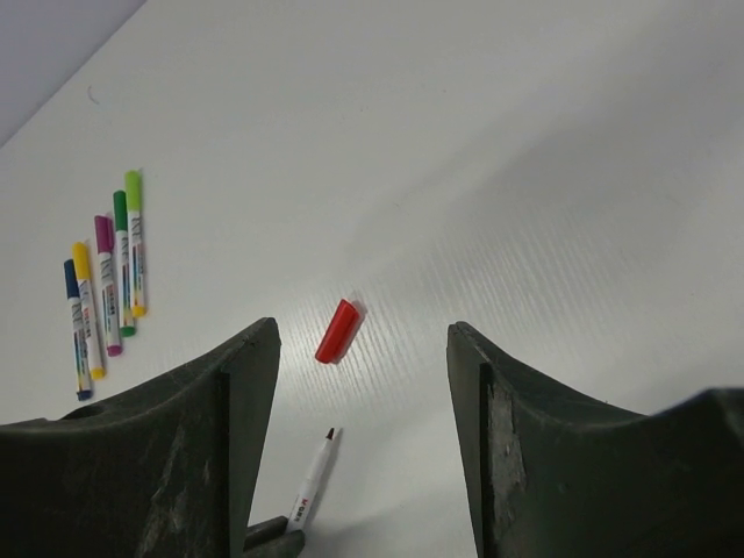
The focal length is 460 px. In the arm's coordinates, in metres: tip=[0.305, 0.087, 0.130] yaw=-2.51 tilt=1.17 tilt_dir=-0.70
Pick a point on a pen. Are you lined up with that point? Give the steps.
Pen: at (105, 243)
Going straight down, the gripper lands at: (482, 349)
Gap right in the image ~ -0.352 m
Gap up in the image ~ 0.106 m
Image right, in the arm's axes = (cos(yaw), sin(yaw)) = (cos(-2.51), sin(-2.51)) = (-0.807, -0.590)
Image up, in the arm's axes = (-sin(yaw), cos(yaw)) = (0.590, -0.807)
Move = gap right * image right + gap up * image up = -0.352 * (-0.807, -0.590) + 0.106 * (0.590, -0.807) = (0.347, 0.122) m
Target = tip + move = (0.305, 0.087) + (0.347, 0.122) = (0.652, 0.209) m
Length of the move = sqrt(0.347**2 + 0.122**2) = 0.368 m
Lined up (within 0.02 m)? 0.368 >= 0.02, so no
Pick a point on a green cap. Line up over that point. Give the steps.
Green cap: at (133, 180)
Going straight down, the gripper lands at: (482, 349)
Gap right in the image ~ -0.321 m
Gap up in the image ~ 0.163 m
Image right, in the arm's axes = (cos(yaw), sin(yaw)) = (cos(-2.51), sin(-2.51)) = (-0.807, -0.590)
Image up, in the arm's axes = (-sin(yaw), cos(yaw)) = (0.590, -0.807)
Move = gap right * image right + gap up * image up = -0.321 * (-0.807, -0.590) + 0.163 * (0.590, -0.807) = (0.355, 0.058) m
Target = tip + move = (0.305, 0.087) + (0.355, 0.058) = (0.660, 0.145) m
Length of the move = sqrt(0.355**2 + 0.058**2) = 0.360 m
Lined up before moving (within 0.02 m)? 0.360 >= 0.02, so no
